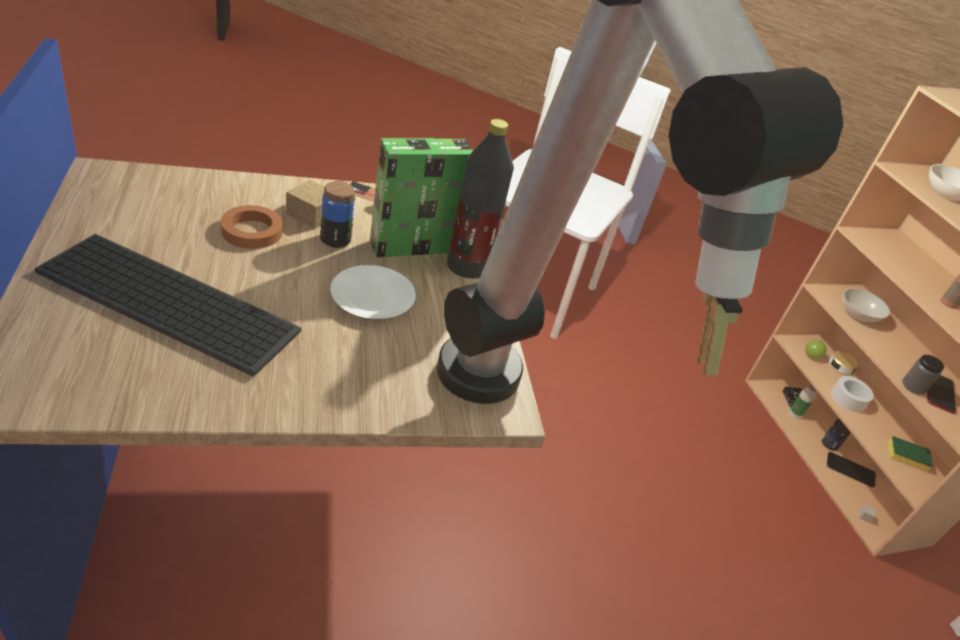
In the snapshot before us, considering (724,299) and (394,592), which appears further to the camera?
(394,592)

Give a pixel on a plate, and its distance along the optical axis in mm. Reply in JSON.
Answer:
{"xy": [373, 291], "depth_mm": 1370}

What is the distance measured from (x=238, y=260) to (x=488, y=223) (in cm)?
46.7

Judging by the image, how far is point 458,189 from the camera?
4.645 ft

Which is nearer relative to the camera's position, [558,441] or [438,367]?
[438,367]

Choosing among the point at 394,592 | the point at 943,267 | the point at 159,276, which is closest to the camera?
the point at 159,276

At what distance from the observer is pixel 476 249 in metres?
1.418

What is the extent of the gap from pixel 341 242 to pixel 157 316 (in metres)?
0.380

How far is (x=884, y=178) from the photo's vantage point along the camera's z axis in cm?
220.9

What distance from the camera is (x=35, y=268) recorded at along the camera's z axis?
123.7 cm

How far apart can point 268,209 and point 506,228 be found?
0.646 meters

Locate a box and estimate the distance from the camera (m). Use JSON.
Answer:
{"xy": [305, 203], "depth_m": 1.467}

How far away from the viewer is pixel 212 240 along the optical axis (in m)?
1.402

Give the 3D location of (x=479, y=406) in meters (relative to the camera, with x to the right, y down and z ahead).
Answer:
(-0.001, 0.140, 1.205)

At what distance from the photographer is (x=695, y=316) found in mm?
2988

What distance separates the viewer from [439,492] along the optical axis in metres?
2.102

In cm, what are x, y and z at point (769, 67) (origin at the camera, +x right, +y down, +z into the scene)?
(26.9, -23.5, 69.1)

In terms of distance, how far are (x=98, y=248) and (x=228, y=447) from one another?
92.3cm

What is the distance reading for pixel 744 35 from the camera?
2.271 feet
